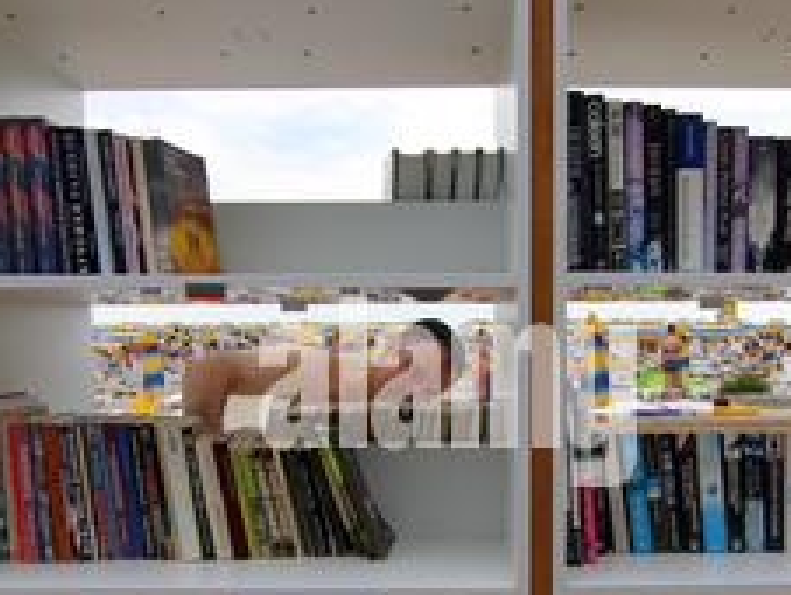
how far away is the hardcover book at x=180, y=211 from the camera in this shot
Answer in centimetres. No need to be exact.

~141 centimetres

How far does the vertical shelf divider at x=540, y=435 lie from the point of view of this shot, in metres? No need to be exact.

~1.25 metres

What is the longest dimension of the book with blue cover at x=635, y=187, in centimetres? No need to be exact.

~23 centimetres

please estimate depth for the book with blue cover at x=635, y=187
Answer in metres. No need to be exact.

~1.33 metres

